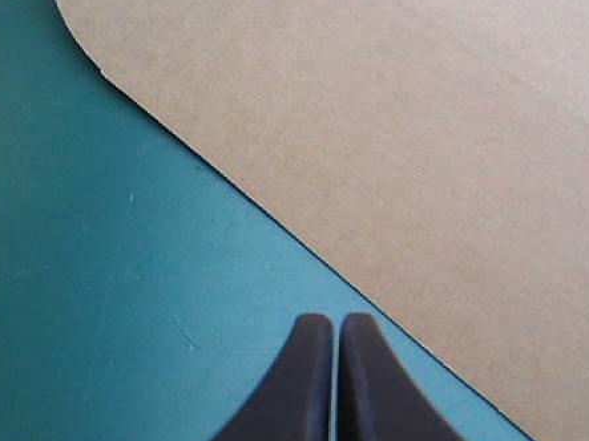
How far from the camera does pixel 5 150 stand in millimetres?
258

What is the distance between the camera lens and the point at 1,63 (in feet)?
0.898

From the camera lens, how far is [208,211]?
24.4 centimetres

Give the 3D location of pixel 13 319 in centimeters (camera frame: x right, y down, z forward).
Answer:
(-9.5, 3.3, 23.2)

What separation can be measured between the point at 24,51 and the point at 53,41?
0.040 feet

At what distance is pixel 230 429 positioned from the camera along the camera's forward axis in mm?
83

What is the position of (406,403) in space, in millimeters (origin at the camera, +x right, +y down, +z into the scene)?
(15, 24, 88)

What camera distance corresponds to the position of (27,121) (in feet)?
0.862

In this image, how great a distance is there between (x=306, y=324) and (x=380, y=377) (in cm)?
2.1

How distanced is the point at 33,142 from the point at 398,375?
207mm

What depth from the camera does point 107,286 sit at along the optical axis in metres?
0.235

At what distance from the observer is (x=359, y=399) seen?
90 millimetres

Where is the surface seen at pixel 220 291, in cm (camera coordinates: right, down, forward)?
(-2.6, 2.5, 23.3)

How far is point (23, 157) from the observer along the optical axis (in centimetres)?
25.6

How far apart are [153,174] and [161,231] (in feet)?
0.078

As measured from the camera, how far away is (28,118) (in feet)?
0.863

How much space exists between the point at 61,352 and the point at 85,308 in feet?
0.052
